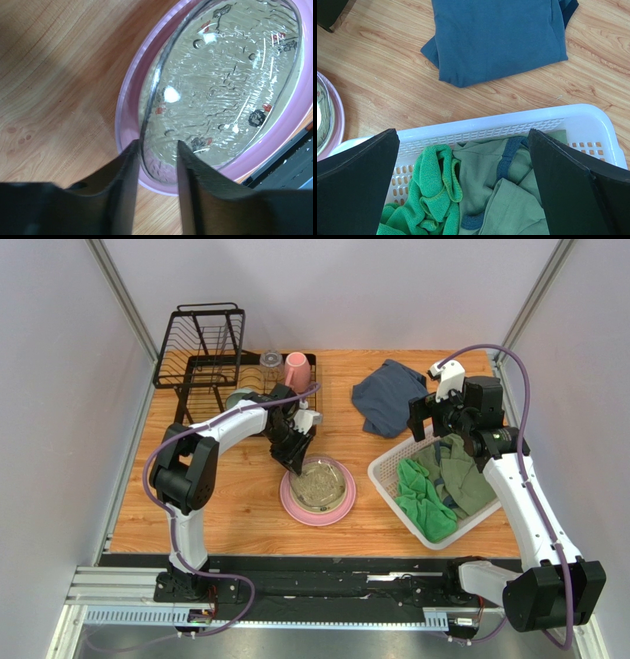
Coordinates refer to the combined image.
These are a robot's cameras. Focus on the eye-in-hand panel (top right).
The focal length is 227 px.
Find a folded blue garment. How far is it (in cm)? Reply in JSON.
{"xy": [500, 29], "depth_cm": 36.2}
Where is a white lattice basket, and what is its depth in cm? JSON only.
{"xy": [559, 118], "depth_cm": 27.9}
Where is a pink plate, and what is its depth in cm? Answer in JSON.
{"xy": [340, 120], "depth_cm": 35.0}
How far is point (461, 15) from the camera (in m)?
0.364
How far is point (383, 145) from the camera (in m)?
0.124
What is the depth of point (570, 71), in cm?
39.4
